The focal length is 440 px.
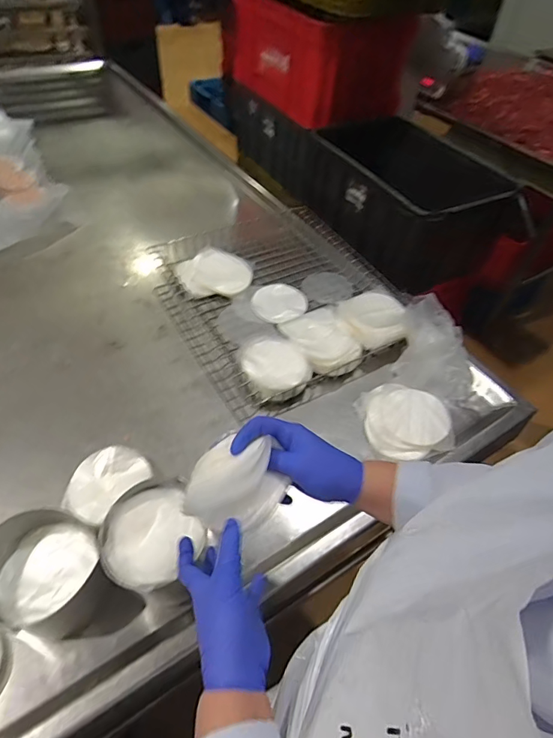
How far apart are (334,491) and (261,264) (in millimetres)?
750

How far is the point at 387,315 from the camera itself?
0.93 meters

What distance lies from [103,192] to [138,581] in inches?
44.15

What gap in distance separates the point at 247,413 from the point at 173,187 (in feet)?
2.91

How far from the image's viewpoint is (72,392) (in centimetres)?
83.3

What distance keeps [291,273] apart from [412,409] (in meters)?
0.47

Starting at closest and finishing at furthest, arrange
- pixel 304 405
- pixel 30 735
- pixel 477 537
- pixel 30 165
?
pixel 477 537 < pixel 30 735 < pixel 304 405 < pixel 30 165

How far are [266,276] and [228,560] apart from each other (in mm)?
783

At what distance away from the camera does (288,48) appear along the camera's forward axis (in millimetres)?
1298

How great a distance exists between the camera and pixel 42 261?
105.0 cm

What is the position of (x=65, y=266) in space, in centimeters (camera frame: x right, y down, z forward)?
(-50.1, -24.3, 105.7)

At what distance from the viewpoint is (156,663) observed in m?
0.55

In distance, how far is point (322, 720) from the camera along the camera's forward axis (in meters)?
0.24

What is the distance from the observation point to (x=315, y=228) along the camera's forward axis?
3.899 ft

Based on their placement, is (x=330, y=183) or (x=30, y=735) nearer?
(x=30, y=735)

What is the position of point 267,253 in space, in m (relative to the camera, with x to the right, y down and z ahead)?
(-0.022, -0.295, 1.134)

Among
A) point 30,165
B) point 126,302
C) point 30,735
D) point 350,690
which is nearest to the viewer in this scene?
point 350,690

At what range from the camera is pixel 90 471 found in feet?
2.28

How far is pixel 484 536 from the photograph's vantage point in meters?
0.25

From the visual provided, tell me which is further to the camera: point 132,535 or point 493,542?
point 132,535

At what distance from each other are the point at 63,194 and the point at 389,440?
3.558 feet

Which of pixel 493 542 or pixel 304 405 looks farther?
pixel 304 405

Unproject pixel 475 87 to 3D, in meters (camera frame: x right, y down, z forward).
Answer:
(0.805, -1.134, 1.792)
